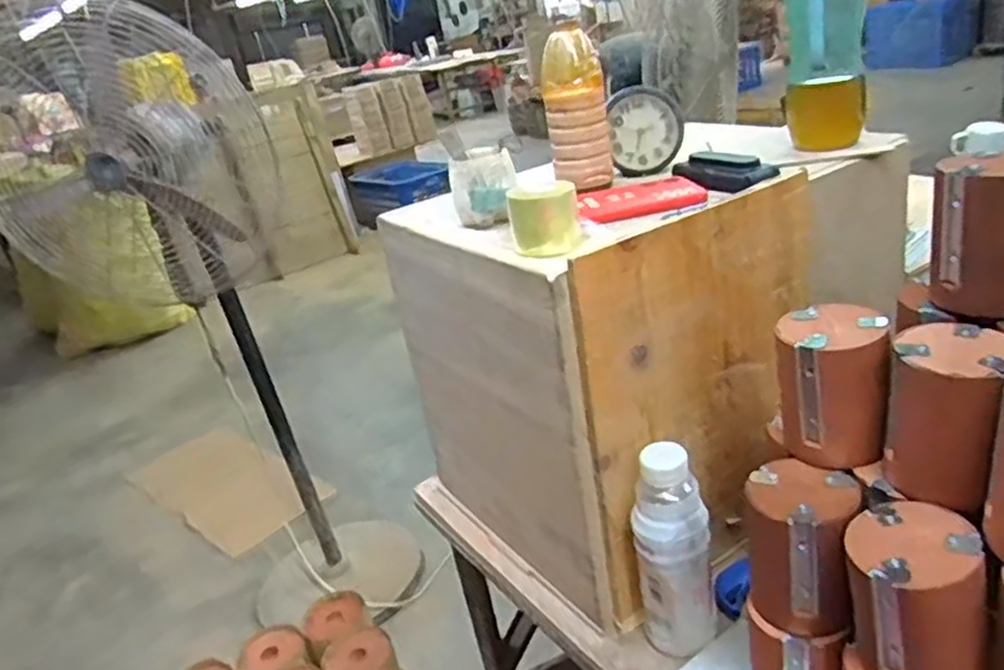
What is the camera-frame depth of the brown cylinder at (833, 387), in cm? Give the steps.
Opposite edges: (833, 303), (833, 469)
Real size across the view ≈ 12.5 cm
Size in the image = 469 − 303 = 166 px
Focal length ≈ 740 px
Distance from the camera = focal length × real size ÷ size in the image = 740 × 12.5 ÷ 166 = 55.7 cm
